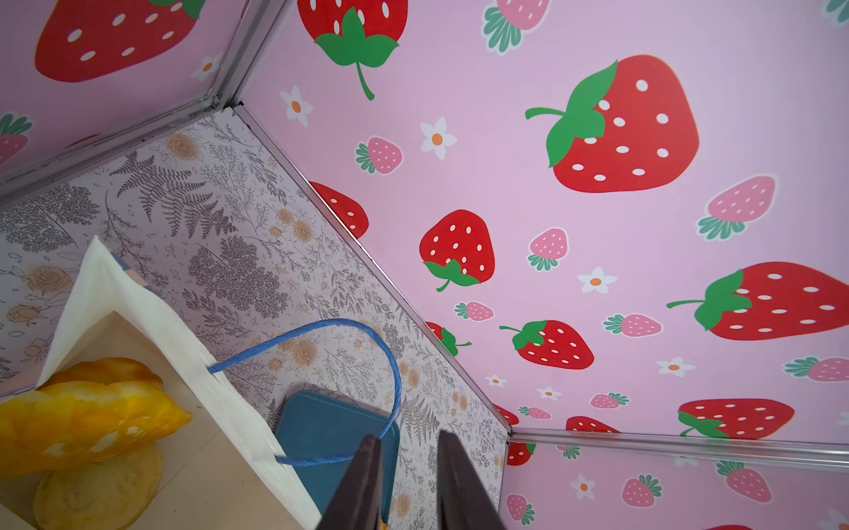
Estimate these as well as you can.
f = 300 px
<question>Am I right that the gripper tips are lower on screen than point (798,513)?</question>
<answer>No.</answer>
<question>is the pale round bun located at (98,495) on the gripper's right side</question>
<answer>No.</answer>
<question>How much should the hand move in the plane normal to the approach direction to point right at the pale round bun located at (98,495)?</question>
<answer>29.5 centimeters left; 20.9 centimeters down.</answer>
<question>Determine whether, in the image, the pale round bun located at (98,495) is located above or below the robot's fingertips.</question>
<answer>Below.</answer>
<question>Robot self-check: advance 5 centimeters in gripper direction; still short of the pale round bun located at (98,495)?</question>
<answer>Yes.</answer>
